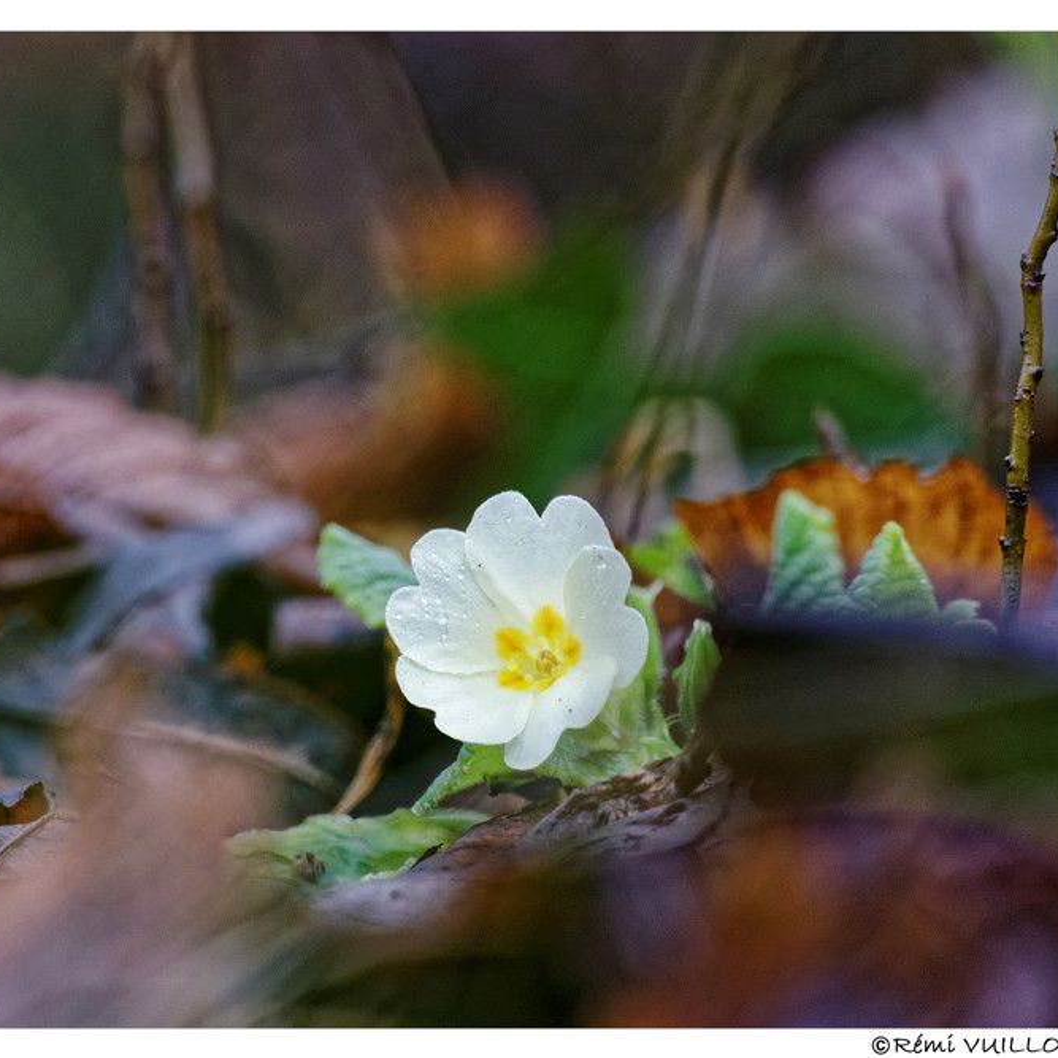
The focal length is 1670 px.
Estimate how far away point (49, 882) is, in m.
0.182
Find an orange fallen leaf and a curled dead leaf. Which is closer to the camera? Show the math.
Orange fallen leaf: pixel (862, 511), depth ≈ 20.0 cm
Curled dead leaf: pixel (73, 457), depth ≈ 27.8 cm
Depths: 20.0 < 27.8
Closer to the camera: orange fallen leaf
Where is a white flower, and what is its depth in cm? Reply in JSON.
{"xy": [517, 625], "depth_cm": 17.7}
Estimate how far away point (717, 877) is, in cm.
17.5
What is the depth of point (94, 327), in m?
0.385
